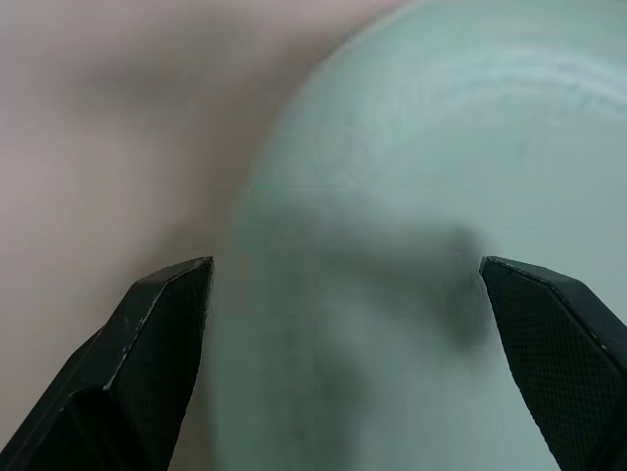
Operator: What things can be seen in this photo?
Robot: A pale green plate on a light surface and two dark gripper fingers are in view.
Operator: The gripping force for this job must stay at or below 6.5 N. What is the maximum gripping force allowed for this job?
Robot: The maximum gripping force allowed is 6.5 N.
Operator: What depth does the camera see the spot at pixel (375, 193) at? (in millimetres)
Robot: Somewhere near 108 mm.
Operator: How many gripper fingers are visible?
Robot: Two gripper fingers are visible.
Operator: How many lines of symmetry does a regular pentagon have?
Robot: Five lines
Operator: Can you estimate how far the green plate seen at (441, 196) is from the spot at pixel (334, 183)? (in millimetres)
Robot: They're about 32 mm apart.
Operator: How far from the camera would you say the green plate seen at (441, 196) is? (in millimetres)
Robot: Close to 111 mm.
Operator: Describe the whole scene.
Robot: A pale green, rounded dish fills much of the right side of the view, resting on a light pinkish-beige surface. Black gripper fingers reach in from the lower left and lower right, and soft shadows fall across the dish and the surface. The picture is quite blurry.
